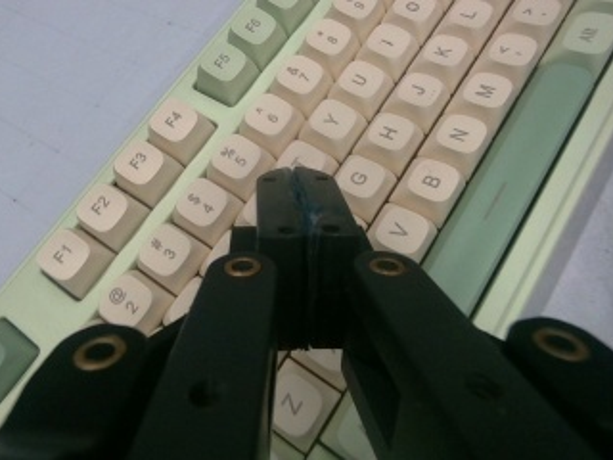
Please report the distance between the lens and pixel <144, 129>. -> 14 cm
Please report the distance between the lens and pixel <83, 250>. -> 12 cm
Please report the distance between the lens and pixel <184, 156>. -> 14 cm
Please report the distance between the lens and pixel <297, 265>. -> 9 cm
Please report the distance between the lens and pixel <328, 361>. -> 11 cm
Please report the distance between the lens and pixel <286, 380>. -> 11 cm
